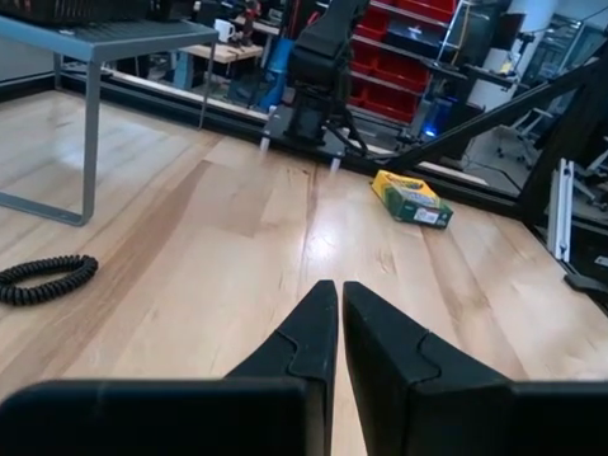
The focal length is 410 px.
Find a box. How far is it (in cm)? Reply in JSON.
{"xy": [414, 203], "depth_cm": 49.6}
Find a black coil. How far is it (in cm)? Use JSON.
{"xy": [80, 266], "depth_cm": 27.3}
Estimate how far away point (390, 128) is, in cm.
379.1
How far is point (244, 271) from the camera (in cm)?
32.7
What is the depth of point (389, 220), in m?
0.496
